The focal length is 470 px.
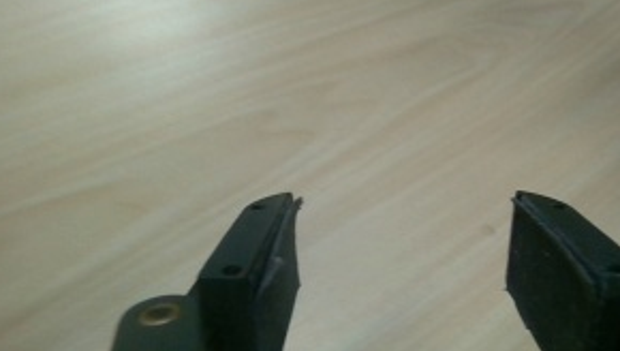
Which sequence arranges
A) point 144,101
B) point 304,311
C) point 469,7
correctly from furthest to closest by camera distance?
point 469,7
point 144,101
point 304,311

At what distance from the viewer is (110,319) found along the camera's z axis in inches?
6.71

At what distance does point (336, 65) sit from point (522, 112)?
107mm

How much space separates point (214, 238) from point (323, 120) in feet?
0.266

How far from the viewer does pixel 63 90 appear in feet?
0.752

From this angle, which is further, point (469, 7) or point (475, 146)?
point (469, 7)

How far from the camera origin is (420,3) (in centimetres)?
29.9

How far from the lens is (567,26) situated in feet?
0.996

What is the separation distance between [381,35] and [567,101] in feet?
0.382

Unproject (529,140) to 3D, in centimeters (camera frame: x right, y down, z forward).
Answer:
(11.8, -1.9, 24.0)

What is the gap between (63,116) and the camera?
0.724 ft

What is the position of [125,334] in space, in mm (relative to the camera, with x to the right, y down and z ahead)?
(-25, 22, 65)

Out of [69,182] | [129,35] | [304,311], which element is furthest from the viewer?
[129,35]

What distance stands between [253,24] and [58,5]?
0.329 ft

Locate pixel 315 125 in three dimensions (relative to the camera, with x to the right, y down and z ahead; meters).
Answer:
(0.003, -0.025, 0.231)

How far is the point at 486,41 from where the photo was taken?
285 millimetres

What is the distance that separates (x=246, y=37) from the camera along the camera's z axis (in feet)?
0.861

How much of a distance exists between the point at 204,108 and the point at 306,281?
100 mm

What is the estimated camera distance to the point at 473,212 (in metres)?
0.209

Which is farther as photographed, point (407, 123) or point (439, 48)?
point (439, 48)

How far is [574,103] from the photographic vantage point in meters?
0.260

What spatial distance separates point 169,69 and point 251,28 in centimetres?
5.3

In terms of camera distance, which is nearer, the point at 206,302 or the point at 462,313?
the point at 206,302
